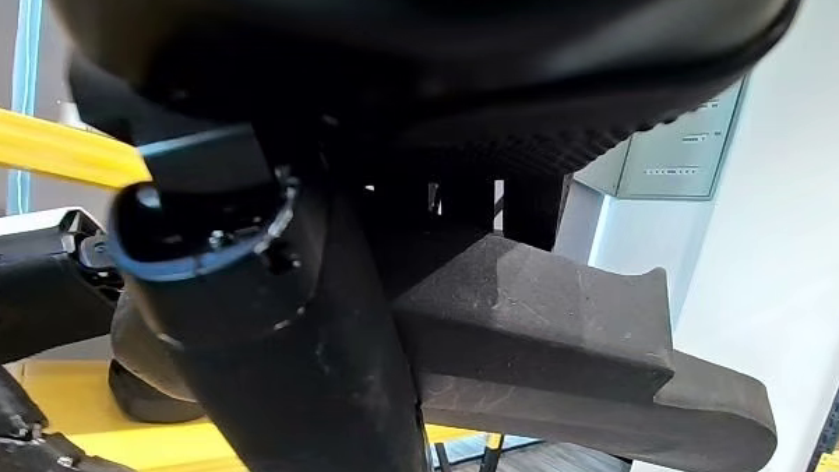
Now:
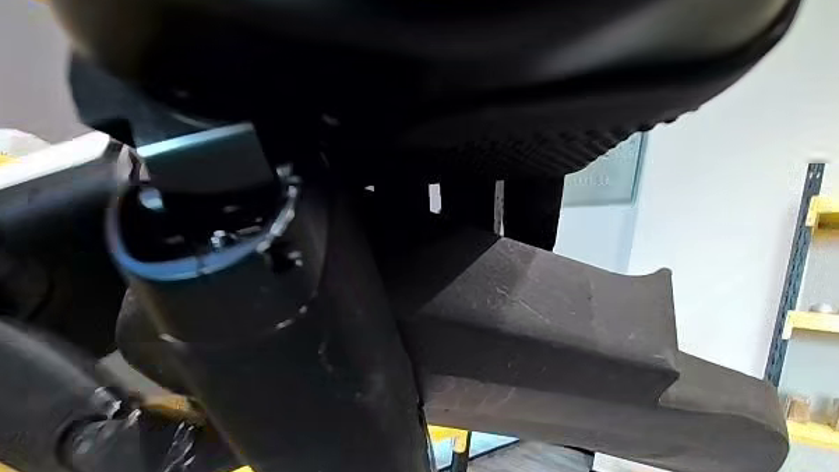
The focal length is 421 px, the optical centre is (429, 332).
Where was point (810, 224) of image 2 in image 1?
out of view
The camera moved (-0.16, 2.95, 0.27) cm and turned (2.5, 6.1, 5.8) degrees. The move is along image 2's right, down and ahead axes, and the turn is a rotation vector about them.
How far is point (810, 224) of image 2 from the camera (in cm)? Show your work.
Same point in image 1: out of view, so can't triangulate
Estimated depth ≈ 138.3 cm
